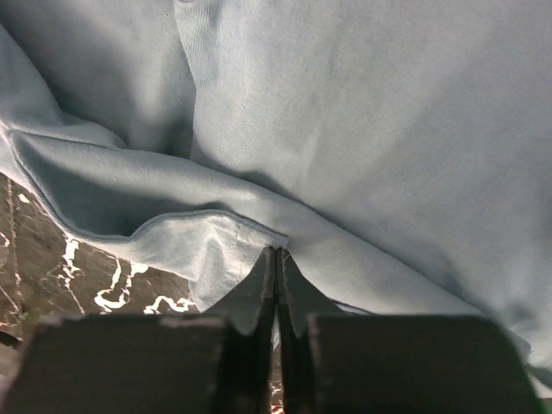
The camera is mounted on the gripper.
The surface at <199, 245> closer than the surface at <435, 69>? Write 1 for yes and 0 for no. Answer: 0
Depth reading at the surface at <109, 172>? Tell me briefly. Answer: Its depth is about 0.124 m.
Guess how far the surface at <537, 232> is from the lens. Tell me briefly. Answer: The depth is 0.126 m.
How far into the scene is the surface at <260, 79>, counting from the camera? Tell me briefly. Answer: 0.112 m, roughly.
